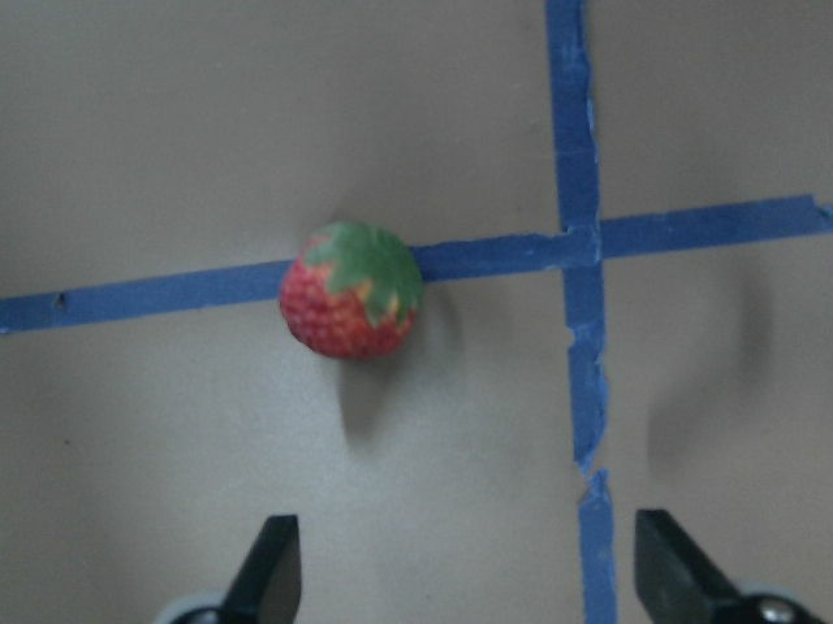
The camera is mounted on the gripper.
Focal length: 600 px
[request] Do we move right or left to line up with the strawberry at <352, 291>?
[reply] Left!
